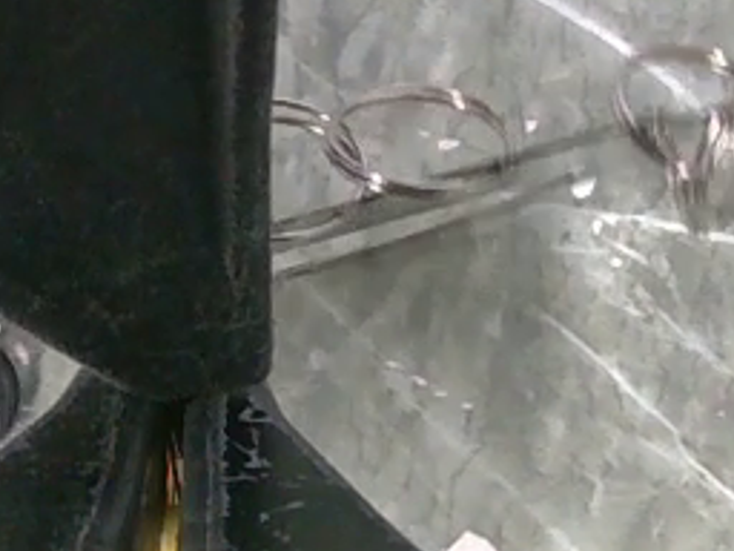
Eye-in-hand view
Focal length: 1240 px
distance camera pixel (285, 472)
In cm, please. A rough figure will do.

9 cm or so.

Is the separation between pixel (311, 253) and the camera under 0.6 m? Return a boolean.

true

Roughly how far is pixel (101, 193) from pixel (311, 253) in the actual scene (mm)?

About 171 mm.

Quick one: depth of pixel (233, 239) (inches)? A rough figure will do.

It's roughly 4 in from the lens.

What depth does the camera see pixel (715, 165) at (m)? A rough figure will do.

Depth: 0.24 m.

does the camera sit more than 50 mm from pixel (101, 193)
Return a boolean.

true

